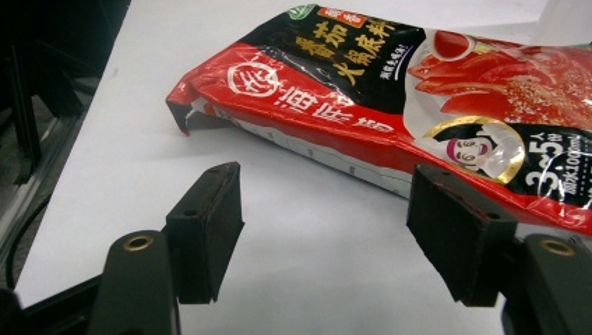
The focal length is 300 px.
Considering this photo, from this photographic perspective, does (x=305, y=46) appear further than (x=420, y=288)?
Yes

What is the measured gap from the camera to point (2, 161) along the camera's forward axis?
1.04 m

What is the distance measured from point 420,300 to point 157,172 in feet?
0.44

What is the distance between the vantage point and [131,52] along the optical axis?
0.24 metres

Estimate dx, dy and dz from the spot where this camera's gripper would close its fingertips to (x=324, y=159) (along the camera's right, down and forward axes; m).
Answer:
(0.004, -0.011, 0.035)

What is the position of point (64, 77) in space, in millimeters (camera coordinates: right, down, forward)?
(-888, -348, 1153)

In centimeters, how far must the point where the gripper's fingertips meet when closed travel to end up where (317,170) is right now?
4.3

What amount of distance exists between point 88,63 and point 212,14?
1.20 meters

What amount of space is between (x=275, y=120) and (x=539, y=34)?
0.22 metres

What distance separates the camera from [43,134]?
3.718ft

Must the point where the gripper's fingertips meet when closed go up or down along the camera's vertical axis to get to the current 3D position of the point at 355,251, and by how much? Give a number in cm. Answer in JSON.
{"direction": "down", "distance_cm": 2.8}

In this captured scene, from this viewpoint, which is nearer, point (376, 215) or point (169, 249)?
point (169, 249)

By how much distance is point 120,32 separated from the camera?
26.7 centimetres

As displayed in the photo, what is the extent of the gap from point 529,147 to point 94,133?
217 millimetres

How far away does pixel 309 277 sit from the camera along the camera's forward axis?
12.0 centimetres

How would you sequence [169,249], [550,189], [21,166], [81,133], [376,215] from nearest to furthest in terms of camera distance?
[169,249] < [550,189] < [376,215] < [81,133] < [21,166]

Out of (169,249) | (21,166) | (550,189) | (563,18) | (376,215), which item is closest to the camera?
(169,249)

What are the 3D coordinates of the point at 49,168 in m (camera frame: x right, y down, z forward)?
(-0.844, 0.001, 1.028)

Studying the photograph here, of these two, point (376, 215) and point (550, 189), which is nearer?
point (550, 189)

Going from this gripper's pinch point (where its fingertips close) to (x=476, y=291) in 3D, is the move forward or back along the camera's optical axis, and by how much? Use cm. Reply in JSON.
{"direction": "back", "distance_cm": 4.4}

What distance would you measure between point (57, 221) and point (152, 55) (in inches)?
5.93

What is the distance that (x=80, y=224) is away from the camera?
0.446 feet

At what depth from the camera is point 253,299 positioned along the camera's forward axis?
114 millimetres

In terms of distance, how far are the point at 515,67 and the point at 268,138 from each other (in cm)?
12.6

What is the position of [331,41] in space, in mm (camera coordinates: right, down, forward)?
(22, -81, 193)

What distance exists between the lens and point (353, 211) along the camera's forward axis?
140mm

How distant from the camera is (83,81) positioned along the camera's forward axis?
1.22 metres
